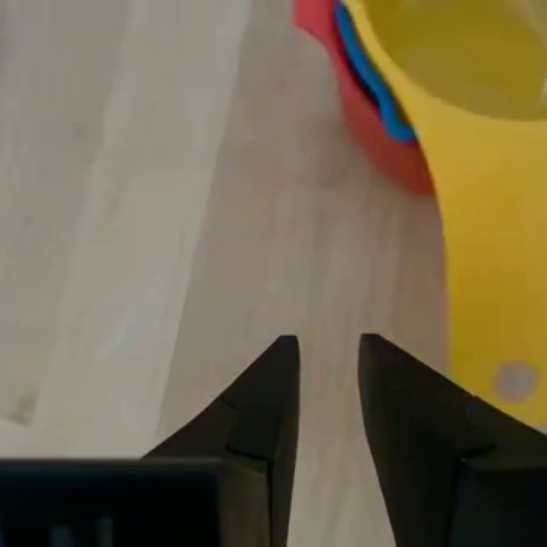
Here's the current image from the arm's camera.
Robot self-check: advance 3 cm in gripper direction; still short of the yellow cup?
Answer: yes
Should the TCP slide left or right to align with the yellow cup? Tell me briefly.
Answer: It's right for the yellow cup.
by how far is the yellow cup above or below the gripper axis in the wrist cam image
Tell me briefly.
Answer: 6.1 cm up in the tool frame.
